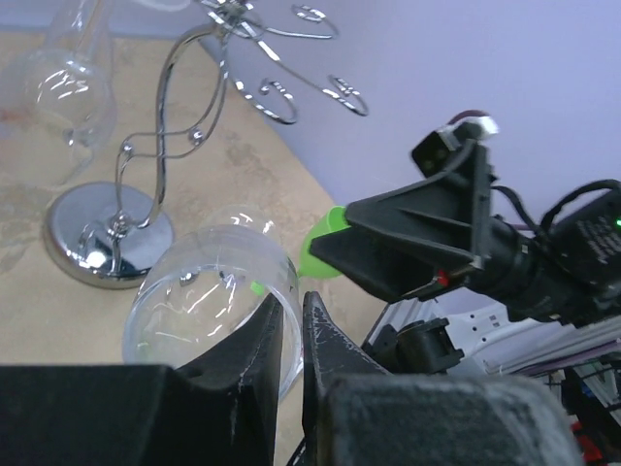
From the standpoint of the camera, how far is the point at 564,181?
0.635m

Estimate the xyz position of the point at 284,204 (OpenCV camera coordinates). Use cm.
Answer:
(-5.9, -6.1, 72.5)

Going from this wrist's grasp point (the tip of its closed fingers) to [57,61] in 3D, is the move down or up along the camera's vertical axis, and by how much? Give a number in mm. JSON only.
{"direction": "up", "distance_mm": 134}

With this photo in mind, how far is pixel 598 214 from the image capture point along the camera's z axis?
0.817 feet

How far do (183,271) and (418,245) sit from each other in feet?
0.448

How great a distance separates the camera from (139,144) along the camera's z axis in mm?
580

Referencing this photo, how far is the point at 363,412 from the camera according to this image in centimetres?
3.1

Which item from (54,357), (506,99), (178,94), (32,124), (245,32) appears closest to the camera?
(32,124)

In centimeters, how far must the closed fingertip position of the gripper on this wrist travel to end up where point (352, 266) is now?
12.8

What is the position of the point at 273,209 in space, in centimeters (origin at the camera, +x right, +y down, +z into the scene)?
(-7.8, -5.0, 69.5)

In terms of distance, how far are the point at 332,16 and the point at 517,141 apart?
1.377 ft

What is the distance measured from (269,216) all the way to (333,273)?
21.4 centimetres

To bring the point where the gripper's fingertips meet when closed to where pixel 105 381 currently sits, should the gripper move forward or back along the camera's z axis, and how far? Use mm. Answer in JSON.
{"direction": "back", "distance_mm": 116}

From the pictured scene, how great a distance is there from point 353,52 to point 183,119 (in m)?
0.351

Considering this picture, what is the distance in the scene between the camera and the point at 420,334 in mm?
531

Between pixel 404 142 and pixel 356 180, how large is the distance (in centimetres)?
13.3

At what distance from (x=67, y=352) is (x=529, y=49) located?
2.475 ft

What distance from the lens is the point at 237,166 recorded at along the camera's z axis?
0.697 m

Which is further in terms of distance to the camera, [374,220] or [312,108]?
[312,108]

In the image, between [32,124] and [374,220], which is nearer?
[374,220]

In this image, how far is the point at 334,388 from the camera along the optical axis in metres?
0.035

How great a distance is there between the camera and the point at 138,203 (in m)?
0.495

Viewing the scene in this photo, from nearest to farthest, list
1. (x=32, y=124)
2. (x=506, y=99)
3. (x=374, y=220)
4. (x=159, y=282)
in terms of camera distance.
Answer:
(x=159, y=282), (x=374, y=220), (x=32, y=124), (x=506, y=99)

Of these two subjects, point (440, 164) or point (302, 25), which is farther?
point (302, 25)

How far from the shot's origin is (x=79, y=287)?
1.362ft

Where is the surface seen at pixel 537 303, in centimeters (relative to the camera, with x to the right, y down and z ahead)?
(17.0, 5.1, 28.7)

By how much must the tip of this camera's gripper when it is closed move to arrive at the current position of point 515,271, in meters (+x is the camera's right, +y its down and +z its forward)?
(0.153, 0.000, 0.123)
